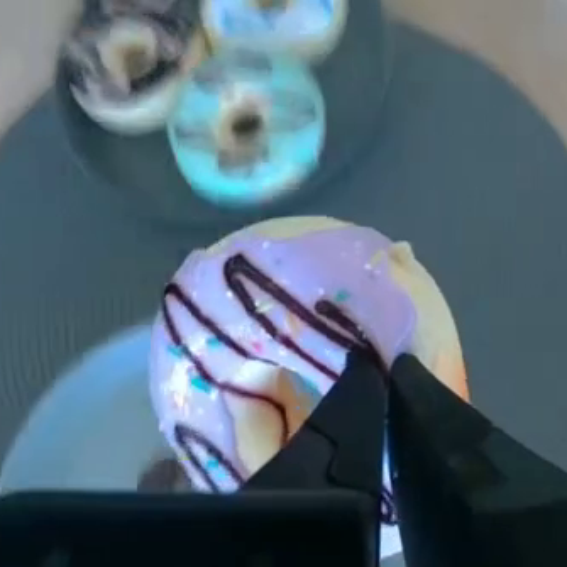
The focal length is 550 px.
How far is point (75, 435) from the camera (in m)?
0.271
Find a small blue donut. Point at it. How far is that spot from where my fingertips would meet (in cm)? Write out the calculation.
Where the fingertips would meet: pixel (380, 401), depth ~ 10.9 cm
Small blue donut: pixel (246, 121), depth ~ 27.9 cm
Ahead = object depth - fingertip depth = 27.9 - 10.9 = 17.0 cm
Right of the fingertips ~ -5.1 cm
Down from the fingertips ~ -11.3 cm
Distance = sqrt(ahead**2 + right**2 + down**2) = sqrt(17.0**2 + (-5.1)**2 + (-11.3)**2) = 21.0 cm
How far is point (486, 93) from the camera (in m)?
0.304
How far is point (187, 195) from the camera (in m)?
0.305
